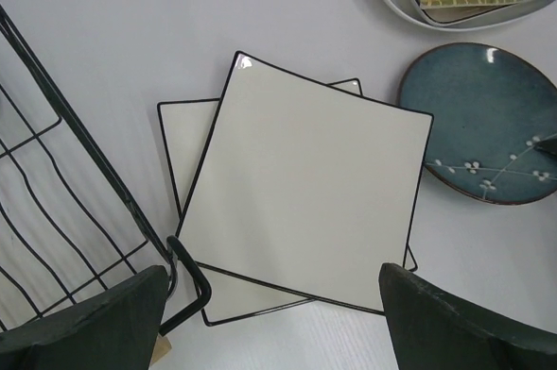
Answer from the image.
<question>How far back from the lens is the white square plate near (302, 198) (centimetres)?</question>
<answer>37.1</answer>
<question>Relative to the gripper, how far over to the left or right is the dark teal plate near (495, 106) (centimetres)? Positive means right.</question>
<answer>+26.3</answer>
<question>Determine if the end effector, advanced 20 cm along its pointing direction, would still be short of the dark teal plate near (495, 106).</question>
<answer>Yes.</answer>
